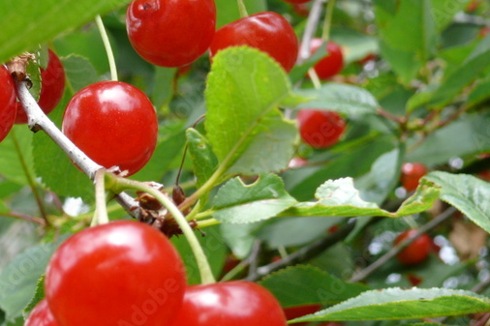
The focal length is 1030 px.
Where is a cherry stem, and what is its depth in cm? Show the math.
Location: (179, 221)
Endpoints: (117, 175), (215, 281)
Apparent size = √((215 − 117)² + (281 − 175)²) = 144 px
Real size ≈ 2.2 cm
Depth = focal length × real size / apparent size = 1030 × 2.2 / 144 = 15.7 cm
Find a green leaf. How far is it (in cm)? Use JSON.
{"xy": [27, 18], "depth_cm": 12.6}
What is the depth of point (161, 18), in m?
0.221
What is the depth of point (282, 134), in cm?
17.3
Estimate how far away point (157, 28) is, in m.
0.222
